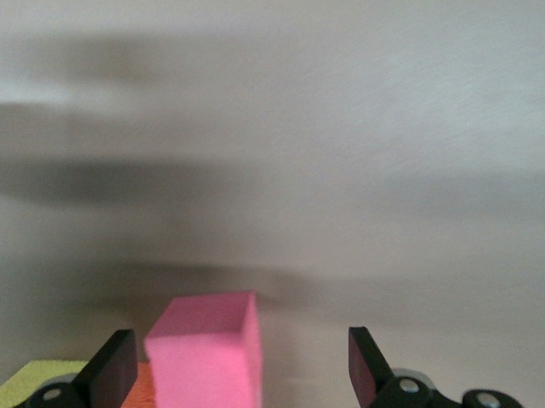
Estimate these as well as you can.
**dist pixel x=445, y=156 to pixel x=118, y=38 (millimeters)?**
231

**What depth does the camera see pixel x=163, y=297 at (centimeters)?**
26.5

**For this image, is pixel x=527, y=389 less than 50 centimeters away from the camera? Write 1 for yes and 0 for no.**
1

